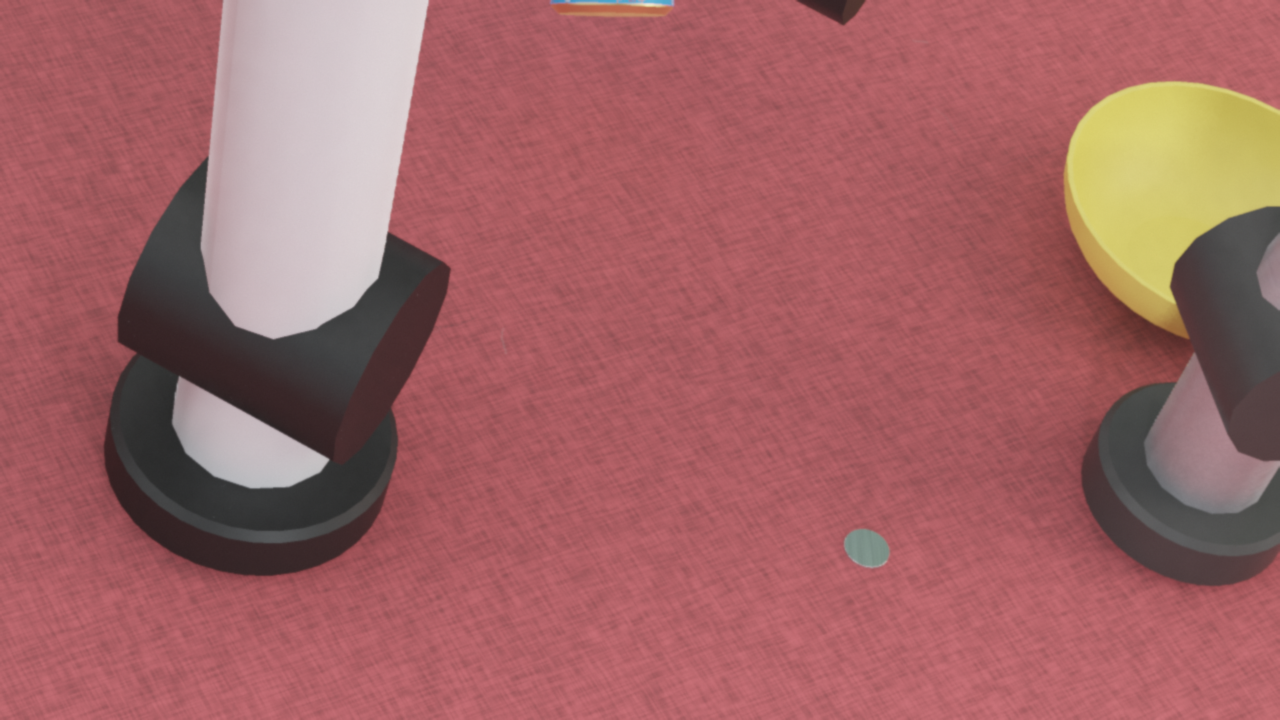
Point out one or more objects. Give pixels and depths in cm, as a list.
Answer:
- coin (866, 549): 168.8 cm

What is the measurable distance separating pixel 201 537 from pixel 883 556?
35.6 centimetres

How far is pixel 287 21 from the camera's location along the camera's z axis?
50.95 inches

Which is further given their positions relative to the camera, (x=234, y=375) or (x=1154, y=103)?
(x=1154, y=103)

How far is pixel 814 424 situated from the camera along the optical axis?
1.74 m

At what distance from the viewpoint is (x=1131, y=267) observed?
1.86m

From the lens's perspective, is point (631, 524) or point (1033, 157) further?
point (1033, 157)

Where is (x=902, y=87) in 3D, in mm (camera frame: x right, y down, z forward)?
(153, -159, 1920)

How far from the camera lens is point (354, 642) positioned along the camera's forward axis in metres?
1.58

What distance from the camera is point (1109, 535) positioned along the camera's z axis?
68.09 inches

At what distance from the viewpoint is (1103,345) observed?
5.989 feet

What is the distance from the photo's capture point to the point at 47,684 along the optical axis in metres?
1.52

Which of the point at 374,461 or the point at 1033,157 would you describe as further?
the point at 1033,157

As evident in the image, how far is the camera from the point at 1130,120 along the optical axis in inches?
74.47

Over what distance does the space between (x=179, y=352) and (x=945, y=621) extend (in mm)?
424

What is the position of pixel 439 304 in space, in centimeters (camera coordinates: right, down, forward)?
(-9.5, -2.6, 156.4)

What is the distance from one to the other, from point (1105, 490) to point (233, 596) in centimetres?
46.4

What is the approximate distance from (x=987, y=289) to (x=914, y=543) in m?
0.19
